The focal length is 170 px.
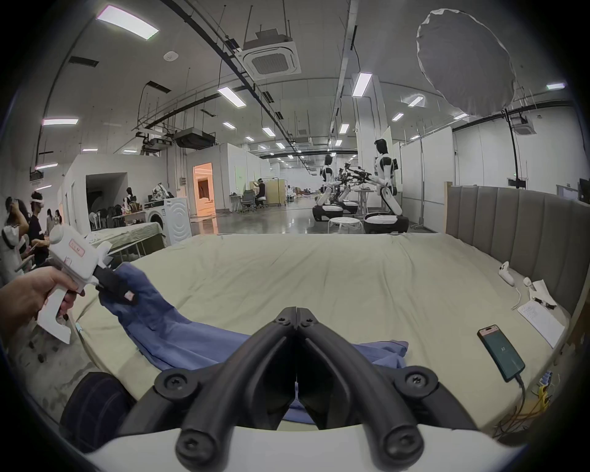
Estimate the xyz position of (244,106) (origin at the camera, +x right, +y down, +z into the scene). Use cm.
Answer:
(-148.1, -379.9, 405.5)

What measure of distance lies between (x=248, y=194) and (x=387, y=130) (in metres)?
6.004

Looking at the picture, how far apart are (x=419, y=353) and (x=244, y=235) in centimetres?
117.7

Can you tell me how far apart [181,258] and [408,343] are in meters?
0.976

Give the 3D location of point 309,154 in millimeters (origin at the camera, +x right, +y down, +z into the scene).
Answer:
(729, -3980, 7898)

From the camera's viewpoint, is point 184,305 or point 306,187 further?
point 306,187

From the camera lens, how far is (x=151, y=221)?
2268 mm

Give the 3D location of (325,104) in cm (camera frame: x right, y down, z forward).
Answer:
(144.4, -612.4, 659.3)

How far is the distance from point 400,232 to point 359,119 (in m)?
5.048

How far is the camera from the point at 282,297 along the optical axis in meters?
0.468

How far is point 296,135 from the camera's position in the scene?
8.158 meters

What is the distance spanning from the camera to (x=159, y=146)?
5.305m

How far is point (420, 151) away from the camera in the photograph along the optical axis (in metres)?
2.616

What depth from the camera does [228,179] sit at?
7.005m

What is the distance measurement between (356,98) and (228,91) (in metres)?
4.546

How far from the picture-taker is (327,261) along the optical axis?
702 mm

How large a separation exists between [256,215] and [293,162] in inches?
144.64

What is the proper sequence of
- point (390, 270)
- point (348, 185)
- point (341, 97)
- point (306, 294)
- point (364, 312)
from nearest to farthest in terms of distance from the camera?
1. point (364, 312)
2. point (306, 294)
3. point (390, 270)
4. point (348, 185)
5. point (341, 97)

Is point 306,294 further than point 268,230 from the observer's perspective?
No

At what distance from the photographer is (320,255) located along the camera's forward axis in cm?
77.0

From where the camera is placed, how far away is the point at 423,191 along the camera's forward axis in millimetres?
2770

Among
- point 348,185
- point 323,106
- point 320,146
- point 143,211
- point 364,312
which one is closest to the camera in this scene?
point 364,312

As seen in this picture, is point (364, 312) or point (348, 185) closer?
point (364, 312)
